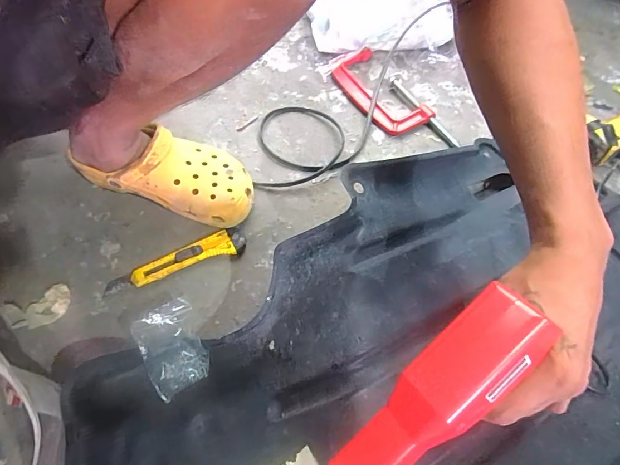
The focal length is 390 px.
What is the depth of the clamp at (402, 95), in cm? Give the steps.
Opposite edges: (356, 51), (456, 147)
Actual size parallel to the image plane ≈ 23.1 cm
Size in pixels = sqrt((456 - 356)^2 + (147 - 51)^2) = 139 px
Distance from the camera = focal length * actual size / size in pixels = 390 * 23.1 / 139 = 64.8 cm
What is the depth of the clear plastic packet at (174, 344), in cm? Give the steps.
Opposite edges: (157, 307), (188, 387)
Actual size parallel to the image plane ≈ 9.2 cm
Size in pixels = sqrt((188 - 157)^2 + (387 - 307)^2) = 86 px
Distance from the camera = focal length * actual size / size in pixels = 390 * 9.2 / 86 = 41.7 cm
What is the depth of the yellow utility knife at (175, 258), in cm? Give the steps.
Opposite edges: (106, 286), (246, 241)
Actual size parallel to the image plane ≈ 18.7 cm
Size in pixels = sqrt((246 - 106)^2 + (286 - 241)^2) = 147 px
Distance from the camera = focal length * actual size / size in pixels = 390 * 18.7 / 147 = 49.6 cm
